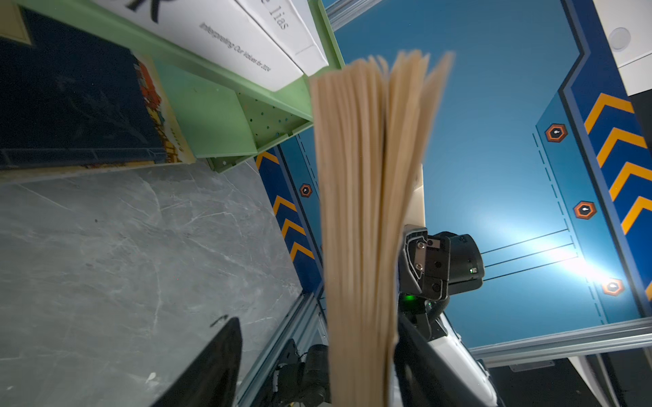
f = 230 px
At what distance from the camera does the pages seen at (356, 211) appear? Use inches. About 3.0 in.
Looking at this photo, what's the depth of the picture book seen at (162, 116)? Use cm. It's 28.5 cm away.
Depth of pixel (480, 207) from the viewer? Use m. Somewhere near 0.631 m.
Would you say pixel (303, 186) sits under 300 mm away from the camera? No.
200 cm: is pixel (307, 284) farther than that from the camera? No.
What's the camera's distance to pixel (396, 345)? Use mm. 92 mm, roughly.
